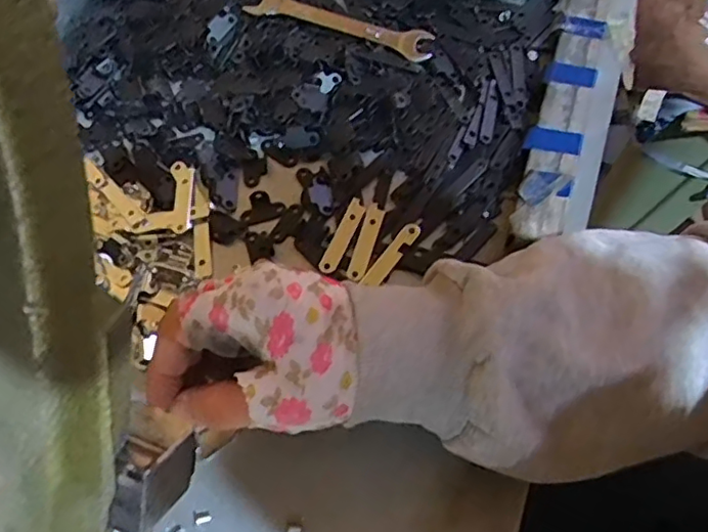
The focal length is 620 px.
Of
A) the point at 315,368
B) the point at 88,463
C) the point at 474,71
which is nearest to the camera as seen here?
the point at 88,463

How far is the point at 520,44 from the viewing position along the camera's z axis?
0.439 meters

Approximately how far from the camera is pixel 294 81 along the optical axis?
431 millimetres

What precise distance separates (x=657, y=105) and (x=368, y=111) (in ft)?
1.907

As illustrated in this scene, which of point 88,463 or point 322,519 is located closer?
point 88,463

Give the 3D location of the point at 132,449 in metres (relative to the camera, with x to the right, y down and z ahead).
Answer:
(-0.048, 0.040, 0.136)

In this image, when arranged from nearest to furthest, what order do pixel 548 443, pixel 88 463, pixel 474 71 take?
pixel 88 463 < pixel 548 443 < pixel 474 71

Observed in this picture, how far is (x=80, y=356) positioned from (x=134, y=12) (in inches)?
16.80

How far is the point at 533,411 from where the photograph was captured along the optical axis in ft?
0.934

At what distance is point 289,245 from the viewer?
383 millimetres

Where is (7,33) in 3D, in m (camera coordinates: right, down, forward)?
(-0.044, -0.030, 0.080)

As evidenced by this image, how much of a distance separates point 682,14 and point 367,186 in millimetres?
672

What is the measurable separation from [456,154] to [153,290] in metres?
0.206

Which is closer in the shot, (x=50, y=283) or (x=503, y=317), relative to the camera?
(x=50, y=283)

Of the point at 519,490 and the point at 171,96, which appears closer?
the point at 519,490

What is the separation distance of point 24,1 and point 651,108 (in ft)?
2.911

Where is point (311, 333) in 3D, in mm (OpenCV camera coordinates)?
(-18, 28, 263)

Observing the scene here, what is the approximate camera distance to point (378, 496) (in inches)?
12.64

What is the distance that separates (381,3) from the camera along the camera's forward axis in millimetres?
465

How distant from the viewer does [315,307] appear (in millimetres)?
268

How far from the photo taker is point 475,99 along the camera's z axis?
1.363 feet

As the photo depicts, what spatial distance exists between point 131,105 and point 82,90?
0.039 metres

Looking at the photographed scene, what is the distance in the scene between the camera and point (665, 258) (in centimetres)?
30.1
